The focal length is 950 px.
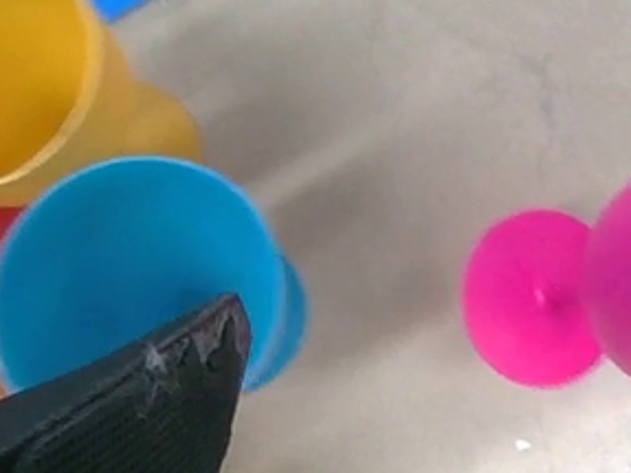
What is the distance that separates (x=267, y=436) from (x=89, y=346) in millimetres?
139

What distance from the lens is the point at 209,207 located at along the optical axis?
12.68 inches

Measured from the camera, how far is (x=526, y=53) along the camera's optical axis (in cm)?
46.8

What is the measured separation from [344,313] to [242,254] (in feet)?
0.47

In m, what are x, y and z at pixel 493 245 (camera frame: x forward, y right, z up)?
(0.384, 0.073, -0.004)

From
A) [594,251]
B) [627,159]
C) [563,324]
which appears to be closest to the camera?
[594,251]

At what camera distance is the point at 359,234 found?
46.5 centimetres

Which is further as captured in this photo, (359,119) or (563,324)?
(359,119)

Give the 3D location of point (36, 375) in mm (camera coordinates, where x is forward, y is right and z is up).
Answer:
(312, -79, -40)

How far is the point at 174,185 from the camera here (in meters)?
0.32

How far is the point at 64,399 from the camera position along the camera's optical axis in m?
0.11

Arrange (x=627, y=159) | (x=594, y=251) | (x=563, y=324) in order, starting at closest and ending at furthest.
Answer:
1. (x=594, y=251)
2. (x=563, y=324)
3. (x=627, y=159)

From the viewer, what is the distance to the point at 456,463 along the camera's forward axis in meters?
0.45

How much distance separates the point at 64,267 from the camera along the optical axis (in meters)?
0.33

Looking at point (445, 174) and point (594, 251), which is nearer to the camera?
point (594, 251)

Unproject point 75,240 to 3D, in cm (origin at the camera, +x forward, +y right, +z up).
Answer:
(32.9, -7.3, 0.0)

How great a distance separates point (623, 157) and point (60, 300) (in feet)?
0.89

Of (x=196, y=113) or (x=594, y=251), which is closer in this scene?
(x=594, y=251)

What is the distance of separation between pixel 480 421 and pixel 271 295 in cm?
18.7

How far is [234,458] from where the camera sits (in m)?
0.46

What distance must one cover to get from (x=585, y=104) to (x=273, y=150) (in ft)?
0.51

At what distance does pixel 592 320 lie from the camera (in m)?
0.29

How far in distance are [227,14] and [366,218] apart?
122 millimetres
